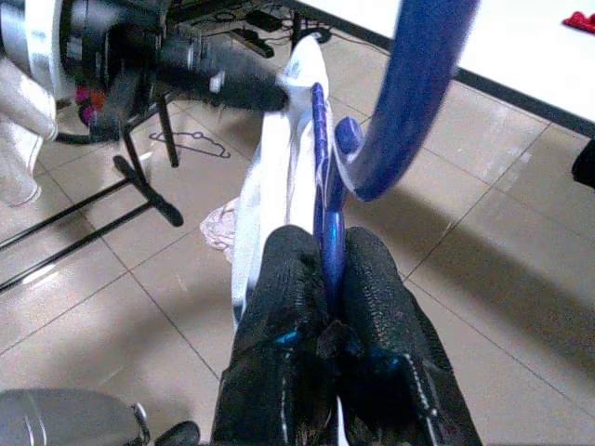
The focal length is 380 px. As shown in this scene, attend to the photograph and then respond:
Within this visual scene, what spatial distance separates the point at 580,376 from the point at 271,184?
113.9 cm

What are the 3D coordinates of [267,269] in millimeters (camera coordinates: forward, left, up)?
(73, 6, -9)

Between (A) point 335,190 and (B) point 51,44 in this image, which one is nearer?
(A) point 335,190

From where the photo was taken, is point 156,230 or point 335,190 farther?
point 156,230

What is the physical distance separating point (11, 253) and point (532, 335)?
1.51m

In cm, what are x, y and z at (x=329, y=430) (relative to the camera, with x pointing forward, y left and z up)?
(6.4, -0.5, -3.6)

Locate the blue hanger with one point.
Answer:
(327,223)

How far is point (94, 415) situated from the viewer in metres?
0.46

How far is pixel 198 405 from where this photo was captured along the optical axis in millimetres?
857

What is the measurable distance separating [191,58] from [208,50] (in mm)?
10

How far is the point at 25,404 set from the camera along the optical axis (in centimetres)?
38.3

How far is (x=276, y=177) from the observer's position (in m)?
0.15

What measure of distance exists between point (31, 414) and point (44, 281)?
824 millimetres

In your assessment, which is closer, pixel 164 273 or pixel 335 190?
pixel 335 190

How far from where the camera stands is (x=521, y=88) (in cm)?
39.1

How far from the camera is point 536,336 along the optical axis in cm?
99.0

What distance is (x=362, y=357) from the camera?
6.1 cm

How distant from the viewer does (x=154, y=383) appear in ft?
2.91
